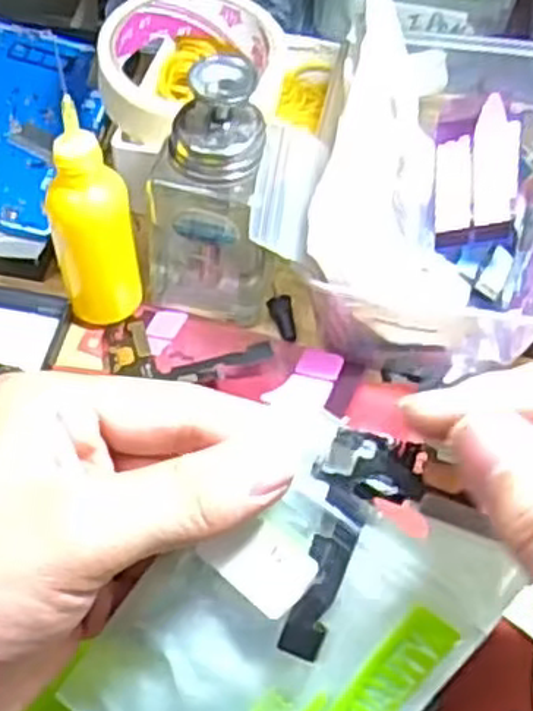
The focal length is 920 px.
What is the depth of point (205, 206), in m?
0.361
